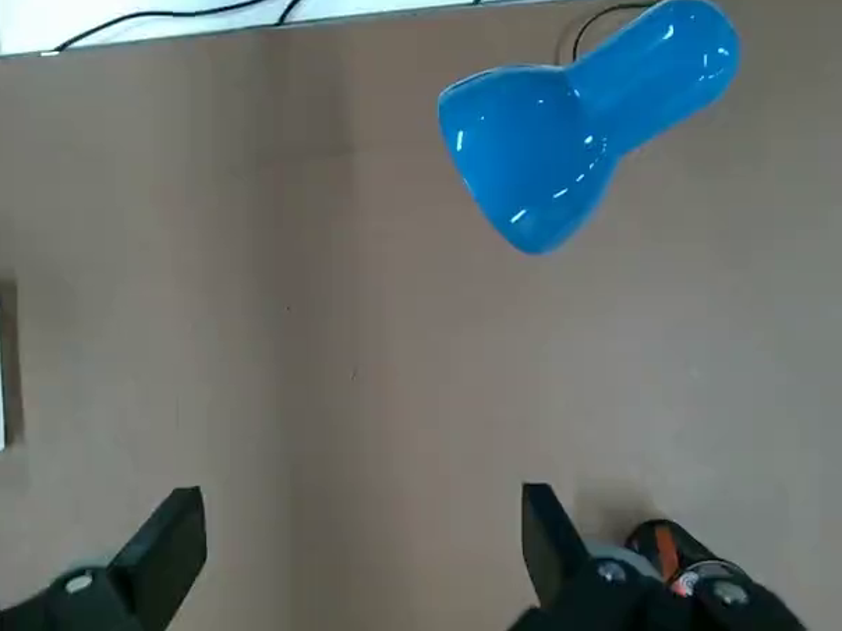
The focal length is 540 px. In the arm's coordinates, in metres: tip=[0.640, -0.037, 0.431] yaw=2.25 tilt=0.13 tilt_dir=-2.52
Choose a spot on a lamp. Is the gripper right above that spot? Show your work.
Lamp: pixel (537, 135)
Going straight down, the gripper lands at: (388, 355)
Gap right in the image ~ 0.078 m
Gap up in the image ~ 0.135 m
Image right, in the arm's axes = (cos(yaw), sin(yaw)) = (cos(2.25), sin(2.25)) = (-0.628, 0.778)
Image up, in the arm's axes = (-sin(yaw), cos(yaw)) = (-0.778, -0.628)
Move = gap right * image right + gap up * image up = 0.078 * (-0.628, 0.778) + 0.135 * (-0.778, -0.628) = (-0.154, -0.024) m
Goal = tip + move = (0.640, -0.037) + (-0.154, -0.024) = (0.486, -0.061) m
Distance to move = sqrt((-0.154)**2 + (-0.024)**2) = 0.156 m
Lined up (within 0.02 m)? 0.156 >= 0.02, so no
